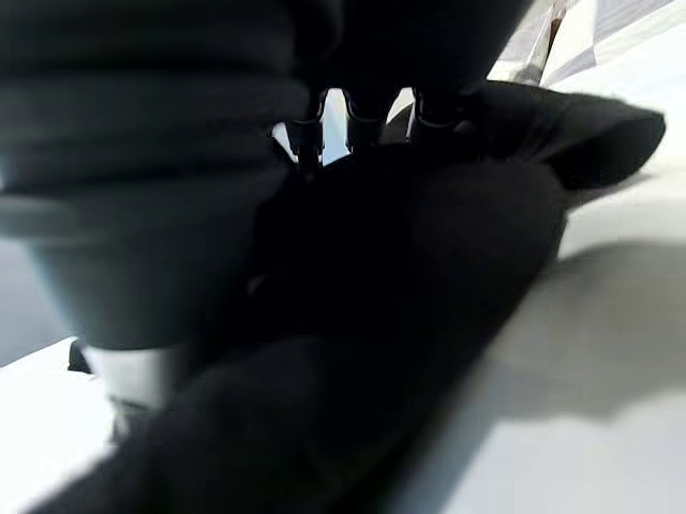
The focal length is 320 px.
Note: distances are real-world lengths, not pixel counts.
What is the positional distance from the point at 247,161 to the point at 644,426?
97mm

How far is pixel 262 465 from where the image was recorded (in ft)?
0.214

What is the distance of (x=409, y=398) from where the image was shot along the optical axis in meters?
0.079

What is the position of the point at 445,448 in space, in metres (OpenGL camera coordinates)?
(0.029, -0.047, -0.085)

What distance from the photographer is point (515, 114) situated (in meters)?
0.120

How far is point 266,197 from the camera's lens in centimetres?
6.6

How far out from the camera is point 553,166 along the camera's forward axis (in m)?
0.136

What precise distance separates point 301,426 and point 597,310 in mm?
91

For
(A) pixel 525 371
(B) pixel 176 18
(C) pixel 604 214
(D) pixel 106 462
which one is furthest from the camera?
(C) pixel 604 214

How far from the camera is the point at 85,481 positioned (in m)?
0.064

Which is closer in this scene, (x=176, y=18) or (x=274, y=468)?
(x=176, y=18)

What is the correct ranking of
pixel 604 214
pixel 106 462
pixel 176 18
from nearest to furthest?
pixel 176 18, pixel 106 462, pixel 604 214

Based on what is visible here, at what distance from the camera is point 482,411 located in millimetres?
88

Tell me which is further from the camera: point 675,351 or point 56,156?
point 675,351

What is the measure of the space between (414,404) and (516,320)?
0.138 ft

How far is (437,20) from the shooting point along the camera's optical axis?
0.066 meters

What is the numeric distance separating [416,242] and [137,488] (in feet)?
0.277

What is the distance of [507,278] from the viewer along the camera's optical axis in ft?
0.331

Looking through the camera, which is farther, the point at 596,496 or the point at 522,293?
the point at 522,293

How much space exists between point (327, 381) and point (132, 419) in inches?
1.81

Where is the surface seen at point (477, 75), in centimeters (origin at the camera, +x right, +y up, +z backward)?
(3.5, 4.8, -7.9)

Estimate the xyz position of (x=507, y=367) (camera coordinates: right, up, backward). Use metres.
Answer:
(0.051, -0.029, -0.095)

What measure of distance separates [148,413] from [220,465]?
0.86 inches
